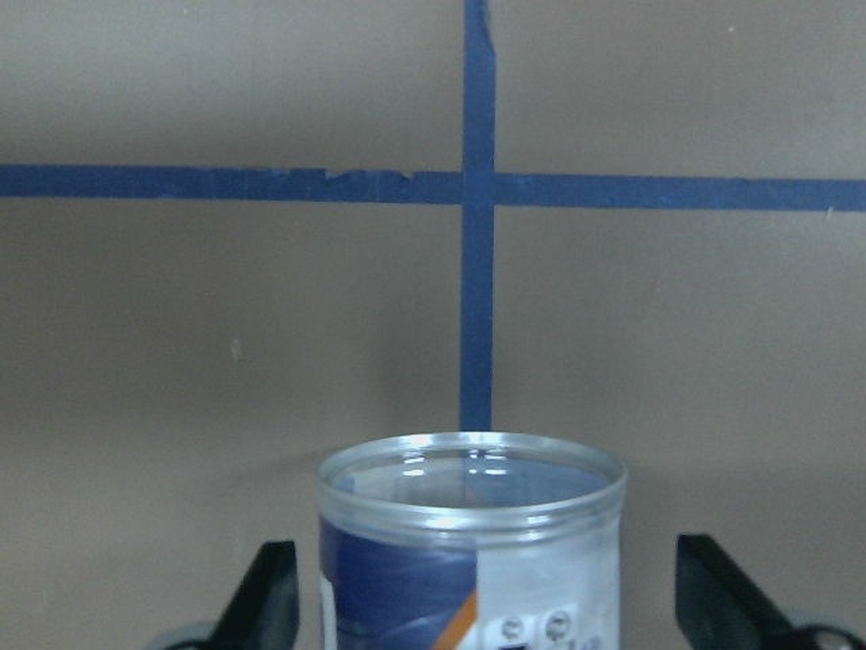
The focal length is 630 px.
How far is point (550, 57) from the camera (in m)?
0.192
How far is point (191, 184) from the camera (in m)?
0.189
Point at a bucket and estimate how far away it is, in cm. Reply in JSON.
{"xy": [474, 543], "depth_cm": 12.3}
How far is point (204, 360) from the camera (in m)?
0.191
